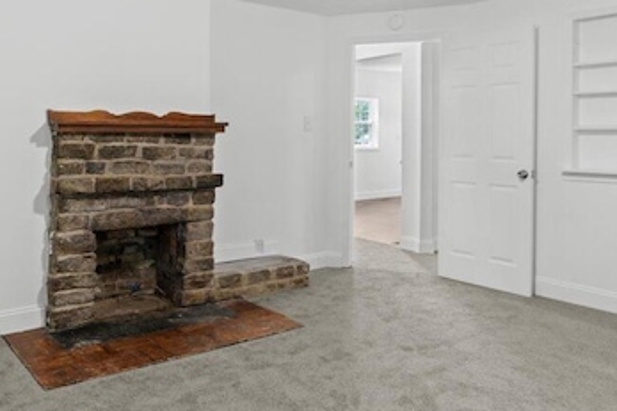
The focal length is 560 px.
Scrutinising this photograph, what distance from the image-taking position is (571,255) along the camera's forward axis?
439 centimetres

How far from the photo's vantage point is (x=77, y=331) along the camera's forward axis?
3.50 metres

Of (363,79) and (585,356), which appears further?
(363,79)

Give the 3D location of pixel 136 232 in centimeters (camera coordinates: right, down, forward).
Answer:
(-128, 19, 415)

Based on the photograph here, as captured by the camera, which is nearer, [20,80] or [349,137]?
[20,80]

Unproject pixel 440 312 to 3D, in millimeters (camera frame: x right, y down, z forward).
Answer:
(910, 724, 4096)

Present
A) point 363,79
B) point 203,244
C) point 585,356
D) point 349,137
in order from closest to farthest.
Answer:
point 585,356, point 203,244, point 349,137, point 363,79

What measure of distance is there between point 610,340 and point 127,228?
10.4 feet

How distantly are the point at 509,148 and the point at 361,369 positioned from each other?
7.88ft

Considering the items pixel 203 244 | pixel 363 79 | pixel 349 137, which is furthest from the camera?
pixel 363 79

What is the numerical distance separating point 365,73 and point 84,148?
7.73 m

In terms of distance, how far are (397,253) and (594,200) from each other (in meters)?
2.27

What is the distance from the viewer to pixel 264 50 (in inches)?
191

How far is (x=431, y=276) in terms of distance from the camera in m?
5.13

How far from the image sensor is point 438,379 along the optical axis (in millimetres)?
2977

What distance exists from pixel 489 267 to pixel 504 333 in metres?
1.16

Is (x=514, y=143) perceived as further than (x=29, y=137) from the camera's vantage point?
Yes

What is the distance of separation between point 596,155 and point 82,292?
3.77 metres

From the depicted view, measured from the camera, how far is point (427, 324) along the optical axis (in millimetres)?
3818

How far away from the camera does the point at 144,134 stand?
373cm

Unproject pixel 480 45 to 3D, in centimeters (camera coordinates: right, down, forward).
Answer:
(144, -135, 466)

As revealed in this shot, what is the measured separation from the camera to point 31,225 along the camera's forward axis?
3539 millimetres

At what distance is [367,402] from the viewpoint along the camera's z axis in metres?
2.70
